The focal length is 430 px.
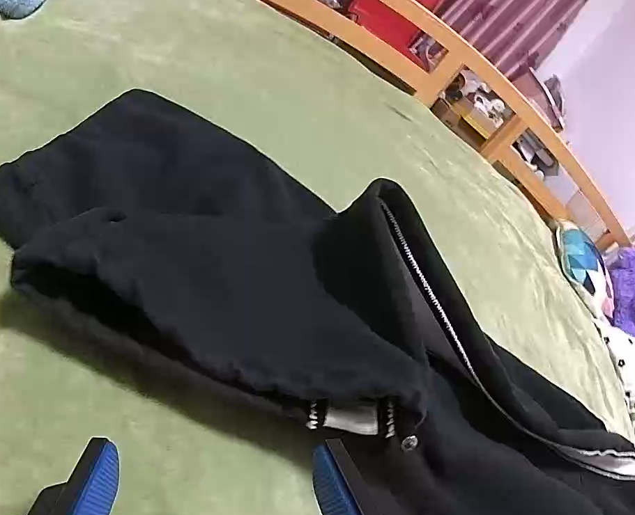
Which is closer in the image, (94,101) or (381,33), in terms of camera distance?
(94,101)

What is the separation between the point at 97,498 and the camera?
0.266 ft

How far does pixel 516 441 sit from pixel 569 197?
2.036m

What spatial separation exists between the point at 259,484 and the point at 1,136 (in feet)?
0.946

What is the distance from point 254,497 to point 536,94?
2521 millimetres

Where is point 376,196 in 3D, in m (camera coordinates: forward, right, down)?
(0.277, 0.039, -0.040)

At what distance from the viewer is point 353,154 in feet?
1.913

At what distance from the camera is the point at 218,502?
168mm

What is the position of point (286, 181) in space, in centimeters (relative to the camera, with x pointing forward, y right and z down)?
(35.2, -2.4, -6.3)

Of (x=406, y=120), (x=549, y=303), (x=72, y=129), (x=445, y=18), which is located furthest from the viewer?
(x=445, y=18)

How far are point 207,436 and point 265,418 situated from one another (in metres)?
0.038

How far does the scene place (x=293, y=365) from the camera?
19.2 centimetres

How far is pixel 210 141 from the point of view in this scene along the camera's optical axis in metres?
0.331

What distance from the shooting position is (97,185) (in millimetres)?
246

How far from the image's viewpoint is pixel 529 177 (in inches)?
50.78

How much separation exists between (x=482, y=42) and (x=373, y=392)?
267.0 cm

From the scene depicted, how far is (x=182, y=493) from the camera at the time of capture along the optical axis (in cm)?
16.0

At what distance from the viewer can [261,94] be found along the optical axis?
54.5 centimetres

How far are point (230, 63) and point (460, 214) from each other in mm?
443

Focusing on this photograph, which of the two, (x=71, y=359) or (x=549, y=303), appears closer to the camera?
(x=71, y=359)

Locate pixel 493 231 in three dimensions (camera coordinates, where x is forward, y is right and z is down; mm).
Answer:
(810, 355, -64)

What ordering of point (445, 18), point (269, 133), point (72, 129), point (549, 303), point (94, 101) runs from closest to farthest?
point (72, 129) → point (94, 101) → point (269, 133) → point (549, 303) → point (445, 18)

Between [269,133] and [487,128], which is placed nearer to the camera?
[269,133]
